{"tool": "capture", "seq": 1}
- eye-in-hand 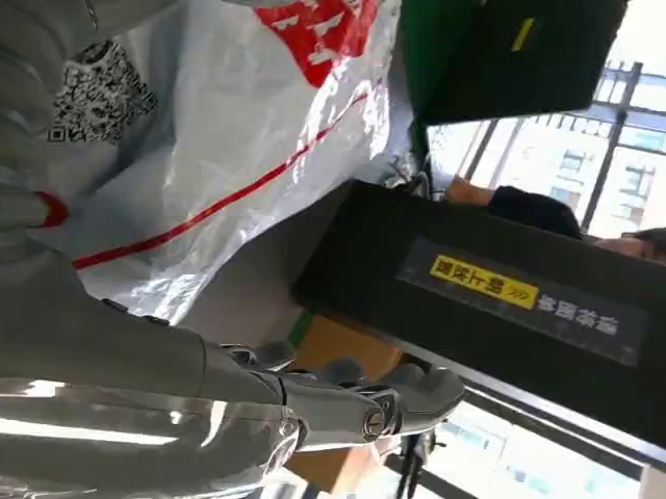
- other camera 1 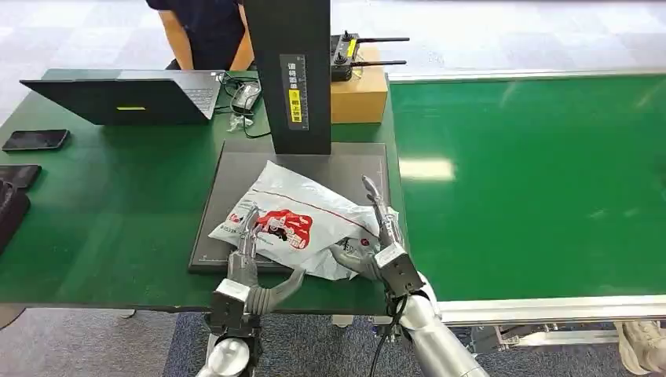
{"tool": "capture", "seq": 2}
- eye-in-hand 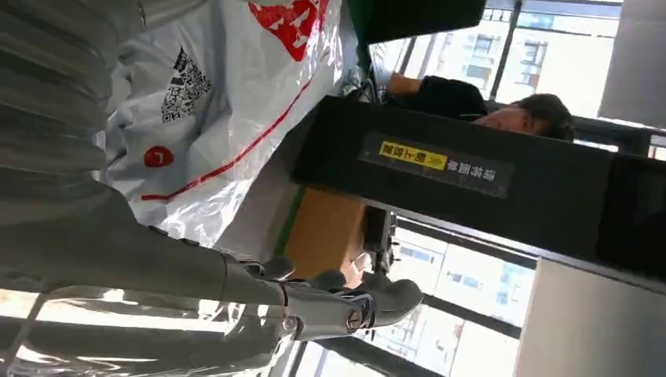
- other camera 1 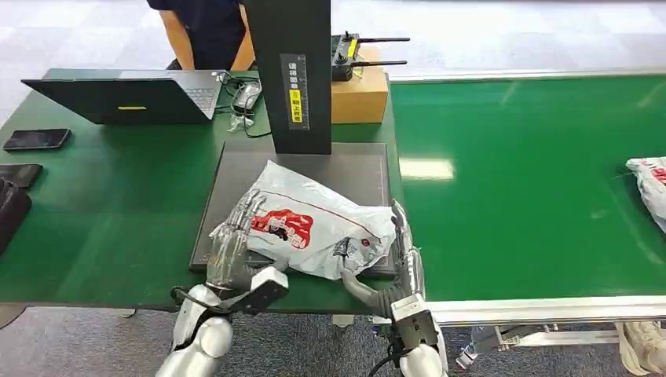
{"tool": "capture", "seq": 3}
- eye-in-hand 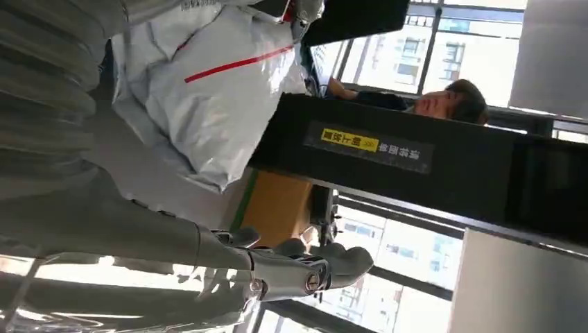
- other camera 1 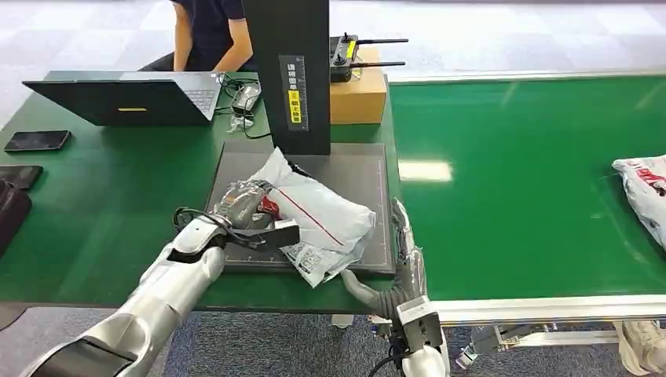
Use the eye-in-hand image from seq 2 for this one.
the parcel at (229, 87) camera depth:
23.4 centimetres
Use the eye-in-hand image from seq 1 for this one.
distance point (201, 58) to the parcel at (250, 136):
3.5 centimetres
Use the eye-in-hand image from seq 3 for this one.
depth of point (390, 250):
304.4 centimetres
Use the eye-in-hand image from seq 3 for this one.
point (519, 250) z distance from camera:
232.8 centimetres
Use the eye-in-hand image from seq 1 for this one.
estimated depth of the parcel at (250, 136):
19.4 centimetres
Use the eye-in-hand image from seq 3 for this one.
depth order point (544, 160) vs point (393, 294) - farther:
point (393, 294)
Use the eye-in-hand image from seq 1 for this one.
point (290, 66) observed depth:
20.6 centimetres
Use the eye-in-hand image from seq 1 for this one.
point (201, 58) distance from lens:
17.7 centimetres
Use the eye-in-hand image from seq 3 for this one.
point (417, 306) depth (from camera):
284.2 centimetres
